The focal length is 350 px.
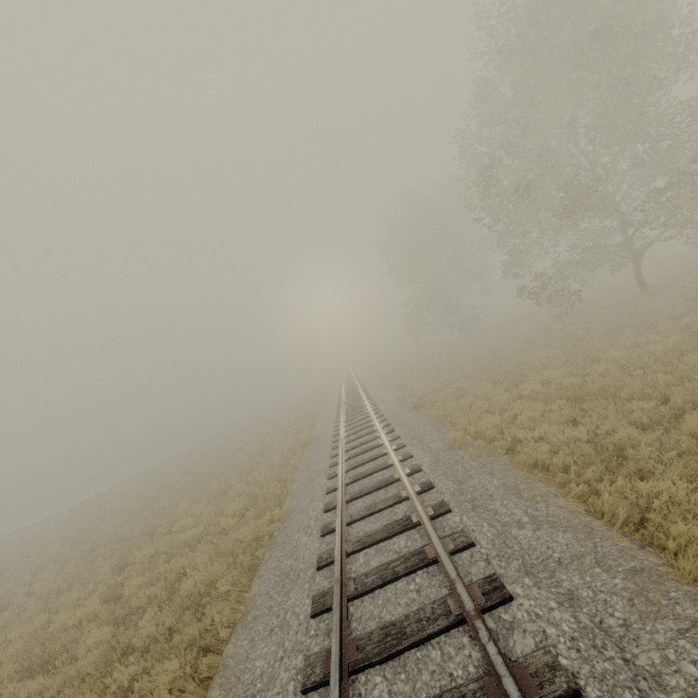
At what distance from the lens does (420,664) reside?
11.5ft

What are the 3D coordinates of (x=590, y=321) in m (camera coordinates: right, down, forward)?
(12.72, -1.46, 18.38)

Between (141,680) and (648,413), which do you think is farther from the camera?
(648,413)

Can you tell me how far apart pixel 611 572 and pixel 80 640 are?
1052 centimetres

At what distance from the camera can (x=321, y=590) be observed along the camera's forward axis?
535 centimetres

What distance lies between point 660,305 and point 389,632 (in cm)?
1816

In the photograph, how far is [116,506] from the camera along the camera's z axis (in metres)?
24.0

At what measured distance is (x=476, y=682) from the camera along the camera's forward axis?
3.09 meters

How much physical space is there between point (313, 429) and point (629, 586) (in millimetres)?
18499

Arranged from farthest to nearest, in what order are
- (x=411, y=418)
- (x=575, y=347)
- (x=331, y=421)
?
(x=331, y=421) → (x=575, y=347) → (x=411, y=418)

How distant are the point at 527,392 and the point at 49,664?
1368 centimetres

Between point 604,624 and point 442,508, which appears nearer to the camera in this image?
point 604,624

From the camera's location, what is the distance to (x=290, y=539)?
7855 mm

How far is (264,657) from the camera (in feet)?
15.5

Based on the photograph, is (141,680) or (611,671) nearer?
(611,671)

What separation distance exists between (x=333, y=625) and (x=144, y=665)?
4278mm

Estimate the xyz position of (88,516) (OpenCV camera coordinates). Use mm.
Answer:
(-18505, 11910, 24828)

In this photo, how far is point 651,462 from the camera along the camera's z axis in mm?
5445

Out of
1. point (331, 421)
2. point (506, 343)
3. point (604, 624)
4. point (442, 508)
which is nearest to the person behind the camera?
point (604, 624)

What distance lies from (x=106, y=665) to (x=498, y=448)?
353 inches

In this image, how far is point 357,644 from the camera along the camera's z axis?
4.02 metres

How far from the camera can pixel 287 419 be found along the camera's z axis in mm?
31938
